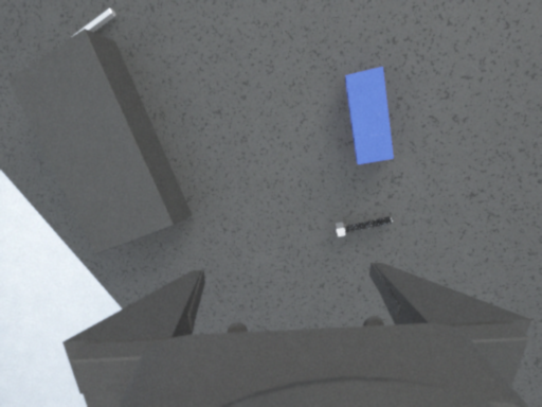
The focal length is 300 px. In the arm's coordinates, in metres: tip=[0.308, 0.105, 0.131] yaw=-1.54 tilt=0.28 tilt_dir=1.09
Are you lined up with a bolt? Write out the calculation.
Bolt: at (363, 225)
Spot straight below the gripper: (308, 213)
Gap right in the image ≈ 0.038 m
Gap up in the image ≈ -0.005 m
Image right, in the arm's axes = (cos(yaw), sin(yaw)) = (cos(-1.54), sin(-1.54)) = (0.031, -1.000)
Image up, in the arm's axes = (-sin(yaw), cos(yaw)) = (1.000, 0.031)
Move = gap right × image right + gap up × image up = 0.038 × (0.031, -1.000) + (-0.005) × (1.000, 0.031) = (-0.004, -0.038) m
Goal = tip + move = (0.308, 0.105) + (-0.004, -0.038) = (0.304, 0.067) m
Distance to move = √((-0.004)² + (-0.038)²) = 0.038 m
Lined up (within 0.02 m)? 0.038 ≥ 0.02, so no
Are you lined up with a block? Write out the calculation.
Block: at (368, 116)
Spot straight below the gripper: (308, 213)
Gap right in the image ≈ 0.037 m
Gap up in the image ≈ 0.064 m
Image right, in the arm's axes = (cos(yaw), sin(yaw)) = (cos(-1.54), sin(-1.54)) = (0.031, -1.000)
Image up, in the arm's axes = (-sin(yaw), cos(yaw)) = (1.000, 0.031)
Move = gap right × image right + gap up × image up = 0.037 × (0.031, -1.000) + 0.064 × (1.000, 0.031) = (0.065, -0.035) m
Goal = tip + move = (0.308, 0.105) + (0.065, -0.035) = (0.373, 0.070) m
Distance to move = √(0.065² + (-0.035)²) = 0.074 m
Lined up (within 0.02 m)? 0.074 ≥ 0.02, so no
